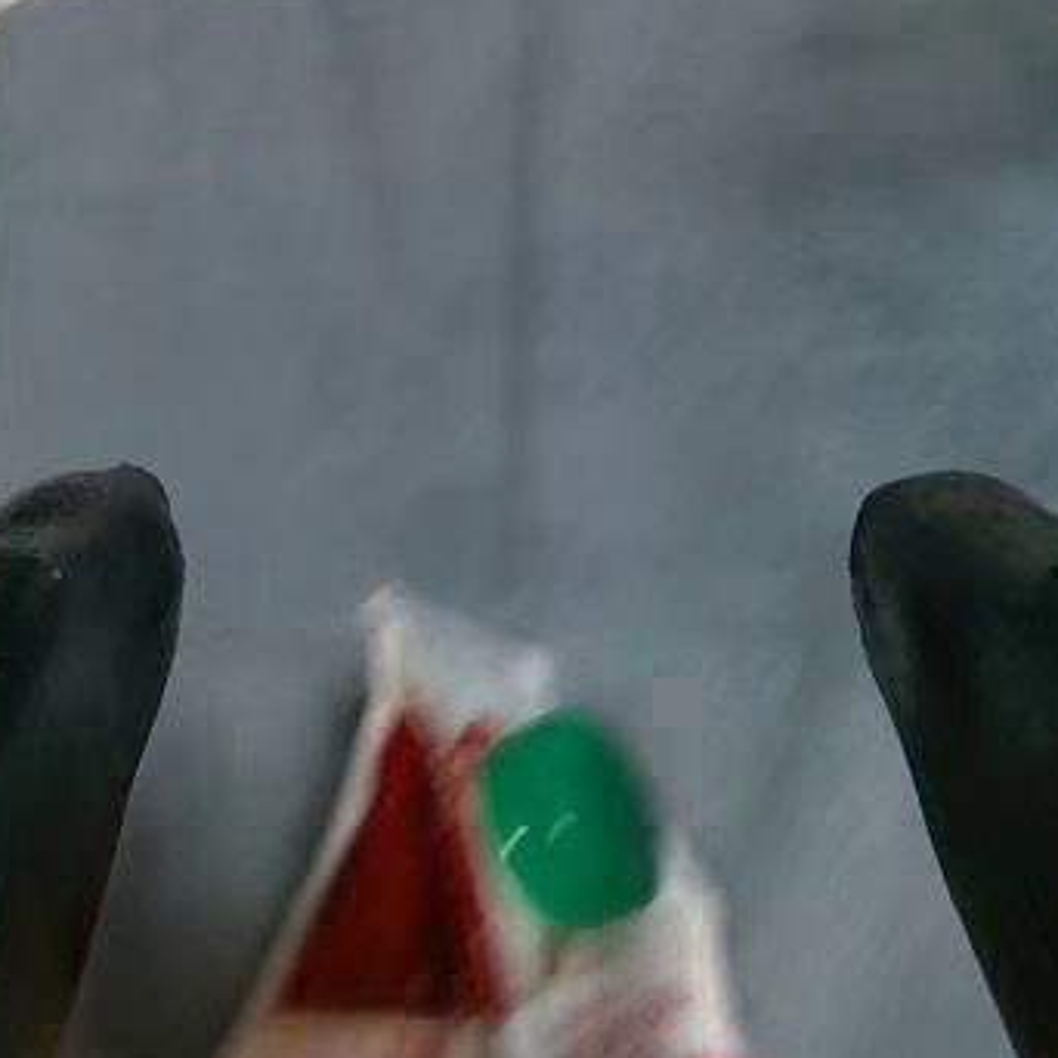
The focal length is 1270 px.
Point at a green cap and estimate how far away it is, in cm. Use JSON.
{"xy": [570, 821], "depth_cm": 18.4}
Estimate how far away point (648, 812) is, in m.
0.191
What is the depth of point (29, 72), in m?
0.310
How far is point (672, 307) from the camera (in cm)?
22.6
